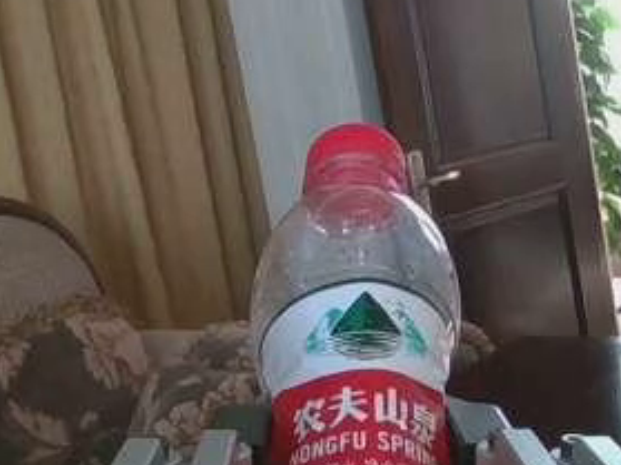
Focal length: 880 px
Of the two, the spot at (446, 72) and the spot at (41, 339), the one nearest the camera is the spot at (41, 339).
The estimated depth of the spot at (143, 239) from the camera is 8.8 feet.
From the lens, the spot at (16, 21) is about 8.2 feet away.
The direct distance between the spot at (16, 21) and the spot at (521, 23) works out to 4.8 feet.
